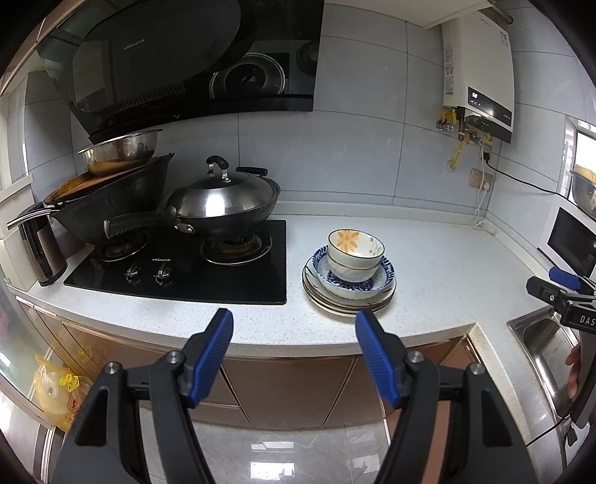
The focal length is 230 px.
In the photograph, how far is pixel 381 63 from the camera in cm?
55.4

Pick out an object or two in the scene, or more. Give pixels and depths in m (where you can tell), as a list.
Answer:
- orange flower [347, 241]: 0.492 m
- steel sink [548, 350]
- white counter [428, 260]: 0.605 m
- black gas stove [224, 275]: 0.518 m
- lidded wok [224, 200]: 0.469 m
- microwave [570, 241]

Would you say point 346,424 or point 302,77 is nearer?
point 302,77

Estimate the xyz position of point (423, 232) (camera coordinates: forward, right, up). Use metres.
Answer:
(0.765, 0.480, 0.064)

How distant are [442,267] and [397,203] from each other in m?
0.360

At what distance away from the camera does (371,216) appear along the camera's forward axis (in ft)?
2.795

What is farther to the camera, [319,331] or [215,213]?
[215,213]

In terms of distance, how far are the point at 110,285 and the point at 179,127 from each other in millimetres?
572

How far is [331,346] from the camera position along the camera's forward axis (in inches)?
14.87

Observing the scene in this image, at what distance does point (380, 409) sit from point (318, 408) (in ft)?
0.929

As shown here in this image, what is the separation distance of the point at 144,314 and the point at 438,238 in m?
0.935

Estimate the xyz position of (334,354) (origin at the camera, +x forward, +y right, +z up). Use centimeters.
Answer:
(39.0, 7.2, -19.4)

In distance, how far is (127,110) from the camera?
1.766 ft

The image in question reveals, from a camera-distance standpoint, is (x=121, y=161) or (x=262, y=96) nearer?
(x=121, y=161)

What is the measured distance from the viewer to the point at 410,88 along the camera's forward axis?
0.597 meters

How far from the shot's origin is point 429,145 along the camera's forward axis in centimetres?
71.2

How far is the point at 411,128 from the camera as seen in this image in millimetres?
682

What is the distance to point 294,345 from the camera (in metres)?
0.372
